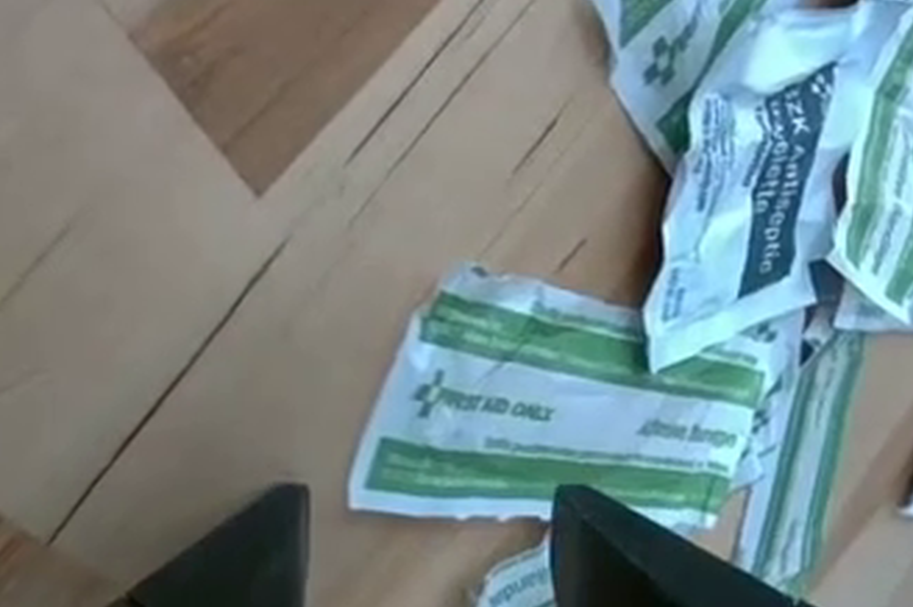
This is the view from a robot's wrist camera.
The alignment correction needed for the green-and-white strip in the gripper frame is 2.7 centimeters to the right and 0.2 centimeters up.
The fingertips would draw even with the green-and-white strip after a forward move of 3.7 centimeters.
